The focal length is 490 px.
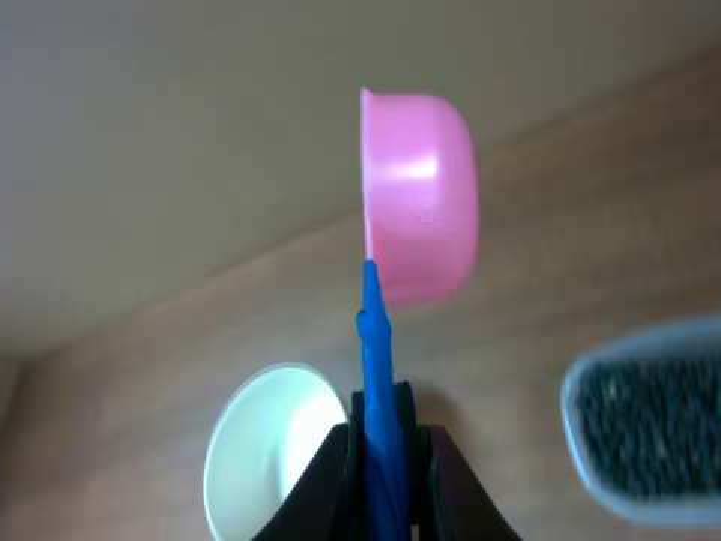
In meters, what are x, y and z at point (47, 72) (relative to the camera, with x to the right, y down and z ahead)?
(-0.293, -0.186, 0.473)

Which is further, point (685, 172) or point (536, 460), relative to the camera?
point (685, 172)

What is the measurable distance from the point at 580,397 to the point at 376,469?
312mm

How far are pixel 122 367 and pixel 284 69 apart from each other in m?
0.574

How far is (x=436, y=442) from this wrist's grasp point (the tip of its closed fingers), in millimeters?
16

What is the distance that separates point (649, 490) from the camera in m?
0.299

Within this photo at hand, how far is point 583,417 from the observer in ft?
1.103

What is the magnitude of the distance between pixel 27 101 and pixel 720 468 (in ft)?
2.186

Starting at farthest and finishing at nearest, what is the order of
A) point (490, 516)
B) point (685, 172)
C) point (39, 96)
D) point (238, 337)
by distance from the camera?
point (238, 337) → point (39, 96) → point (685, 172) → point (490, 516)

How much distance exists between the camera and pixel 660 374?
336 millimetres

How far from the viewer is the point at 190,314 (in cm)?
76.9

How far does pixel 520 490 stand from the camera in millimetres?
404

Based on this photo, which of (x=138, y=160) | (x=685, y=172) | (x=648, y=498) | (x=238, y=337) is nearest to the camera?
(x=648, y=498)

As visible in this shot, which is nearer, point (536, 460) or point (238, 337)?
point (536, 460)

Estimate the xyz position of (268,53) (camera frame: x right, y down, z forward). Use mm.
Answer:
(-87, -206, 467)

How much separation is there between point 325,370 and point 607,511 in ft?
1.058

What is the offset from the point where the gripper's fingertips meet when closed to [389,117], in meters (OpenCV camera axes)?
(0.003, -0.079, 0.048)

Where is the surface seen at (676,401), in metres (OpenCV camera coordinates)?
(0.222, 0.092, 0.325)

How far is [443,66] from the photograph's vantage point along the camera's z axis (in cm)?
48.6

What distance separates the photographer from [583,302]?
440mm

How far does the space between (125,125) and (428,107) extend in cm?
48.1

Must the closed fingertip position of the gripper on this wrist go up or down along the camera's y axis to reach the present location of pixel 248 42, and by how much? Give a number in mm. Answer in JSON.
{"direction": "up", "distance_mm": 245}

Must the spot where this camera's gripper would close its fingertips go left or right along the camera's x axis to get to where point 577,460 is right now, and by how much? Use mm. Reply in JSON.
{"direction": "right", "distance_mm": 144}

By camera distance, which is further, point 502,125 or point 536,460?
point 502,125

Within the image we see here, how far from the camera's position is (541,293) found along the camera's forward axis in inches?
18.38

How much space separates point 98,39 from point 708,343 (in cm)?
55.6

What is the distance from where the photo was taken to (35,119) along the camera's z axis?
51.7cm
